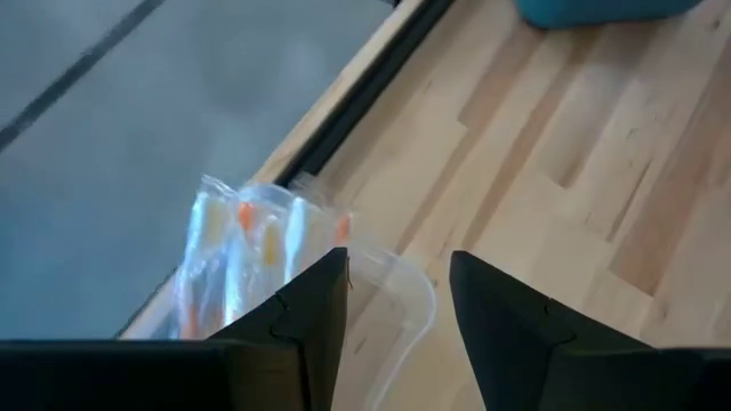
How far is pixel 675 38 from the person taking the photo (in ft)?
1.162

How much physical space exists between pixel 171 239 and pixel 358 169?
1041 millimetres

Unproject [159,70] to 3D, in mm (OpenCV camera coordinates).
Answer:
(-767, -509, 1349)

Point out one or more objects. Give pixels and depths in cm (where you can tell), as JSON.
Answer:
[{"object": "brushes", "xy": [247, 233], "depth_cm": 20.7}, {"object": "clear bin", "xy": [392, 299]}]

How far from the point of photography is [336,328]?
86 millimetres

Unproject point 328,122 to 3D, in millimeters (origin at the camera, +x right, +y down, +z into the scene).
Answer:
(-34, -73, 315)

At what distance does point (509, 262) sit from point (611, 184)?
0.114 m

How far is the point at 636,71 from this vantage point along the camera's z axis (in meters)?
0.344

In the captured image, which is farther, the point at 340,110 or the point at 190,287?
the point at 340,110

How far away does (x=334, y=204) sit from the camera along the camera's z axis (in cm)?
30.8

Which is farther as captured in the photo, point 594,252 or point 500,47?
point 500,47

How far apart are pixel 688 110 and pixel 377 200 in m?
0.293

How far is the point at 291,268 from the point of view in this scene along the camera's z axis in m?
0.209

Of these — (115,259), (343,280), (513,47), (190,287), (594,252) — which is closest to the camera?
(343,280)

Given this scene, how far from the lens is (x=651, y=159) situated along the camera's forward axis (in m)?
0.316

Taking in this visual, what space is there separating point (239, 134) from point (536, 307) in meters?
1.313

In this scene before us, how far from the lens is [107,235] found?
1.157m

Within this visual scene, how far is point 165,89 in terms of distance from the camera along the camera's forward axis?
1.321m
